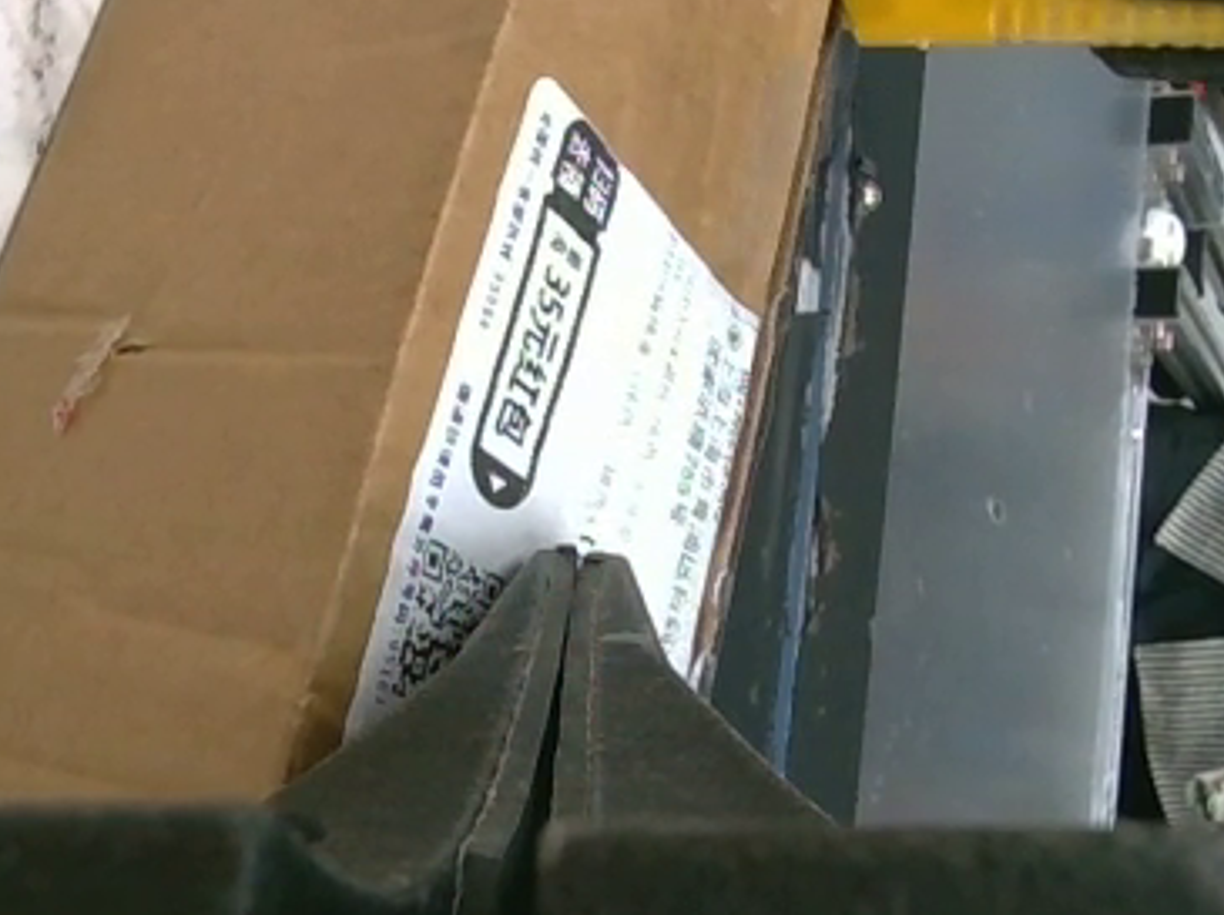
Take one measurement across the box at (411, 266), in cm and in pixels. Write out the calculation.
Actual size ~ 9.8 cm
Opposite edges: (59, 123), (746, 402)
Apparent size = sqrt((746 - 59)**2 + (402 - 123)**2) = 741 px
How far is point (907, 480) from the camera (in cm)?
45.7
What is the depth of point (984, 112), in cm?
51.8
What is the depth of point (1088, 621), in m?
0.718
